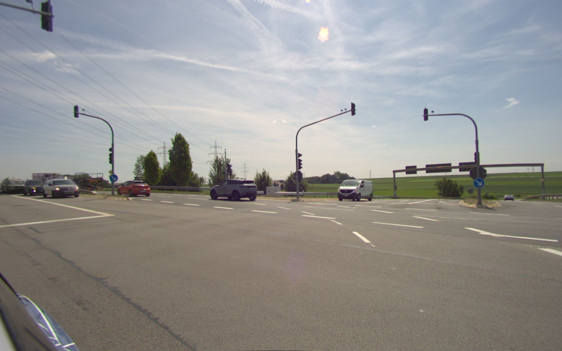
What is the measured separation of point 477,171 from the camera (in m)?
56.5

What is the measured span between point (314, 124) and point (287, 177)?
3196 centimetres

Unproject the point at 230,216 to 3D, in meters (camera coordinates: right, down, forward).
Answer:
(-1.89, 1.67, 11.96)

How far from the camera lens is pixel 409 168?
211ft

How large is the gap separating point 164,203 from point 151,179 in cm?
3762

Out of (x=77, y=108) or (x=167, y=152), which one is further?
(x=167, y=152)

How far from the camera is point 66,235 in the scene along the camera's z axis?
7917 millimetres

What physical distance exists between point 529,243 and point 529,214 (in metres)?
9.69

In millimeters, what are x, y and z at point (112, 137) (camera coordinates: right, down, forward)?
(-12756, -2782, 22757)

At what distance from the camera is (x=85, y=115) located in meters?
21.4

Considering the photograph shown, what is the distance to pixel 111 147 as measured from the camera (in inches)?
891

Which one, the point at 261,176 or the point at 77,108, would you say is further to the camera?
the point at 261,176

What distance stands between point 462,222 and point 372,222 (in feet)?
11.2

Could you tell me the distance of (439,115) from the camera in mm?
19799

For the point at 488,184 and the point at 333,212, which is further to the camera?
the point at 488,184

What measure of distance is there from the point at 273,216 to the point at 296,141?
12.3 metres

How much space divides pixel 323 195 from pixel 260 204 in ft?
70.1

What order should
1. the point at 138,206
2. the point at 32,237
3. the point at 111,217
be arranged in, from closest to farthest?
the point at 32,237 < the point at 111,217 < the point at 138,206

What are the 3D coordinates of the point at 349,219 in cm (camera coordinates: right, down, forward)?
(278, 167, 1121)

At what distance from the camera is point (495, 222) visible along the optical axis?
417 inches

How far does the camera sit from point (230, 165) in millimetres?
43062

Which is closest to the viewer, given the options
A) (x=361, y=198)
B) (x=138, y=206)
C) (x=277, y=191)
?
(x=138, y=206)

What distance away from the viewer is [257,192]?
2050 cm
